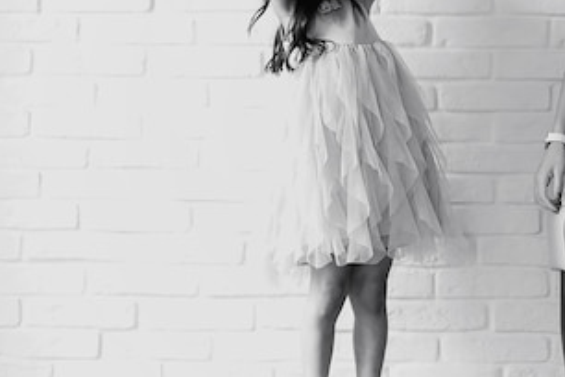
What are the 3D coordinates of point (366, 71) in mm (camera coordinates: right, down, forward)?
(183, -256, 2358)

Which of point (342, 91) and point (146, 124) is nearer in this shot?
point (342, 91)

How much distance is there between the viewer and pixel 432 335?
8.72 feet

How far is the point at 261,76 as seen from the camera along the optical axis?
8.85 feet

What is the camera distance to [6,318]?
2793 mm

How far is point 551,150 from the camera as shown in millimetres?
2455

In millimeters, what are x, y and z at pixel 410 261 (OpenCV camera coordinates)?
(312, 178, 2640)

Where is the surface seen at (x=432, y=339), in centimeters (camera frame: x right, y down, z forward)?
(37, 37, 266)

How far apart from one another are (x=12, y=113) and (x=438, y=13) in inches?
43.1

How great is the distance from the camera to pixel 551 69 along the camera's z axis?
2620 mm

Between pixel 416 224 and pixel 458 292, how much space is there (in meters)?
0.37

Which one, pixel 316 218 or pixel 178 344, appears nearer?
pixel 316 218

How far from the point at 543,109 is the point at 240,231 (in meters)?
0.81

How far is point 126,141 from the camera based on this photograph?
2752mm

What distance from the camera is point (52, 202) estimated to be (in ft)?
9.11

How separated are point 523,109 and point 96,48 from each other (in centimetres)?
107

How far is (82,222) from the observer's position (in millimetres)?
2765

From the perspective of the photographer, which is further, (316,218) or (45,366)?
(45,366)

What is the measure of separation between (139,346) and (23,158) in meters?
0.55

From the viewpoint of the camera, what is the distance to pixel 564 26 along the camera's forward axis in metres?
2.62

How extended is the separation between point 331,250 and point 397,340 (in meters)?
0.48
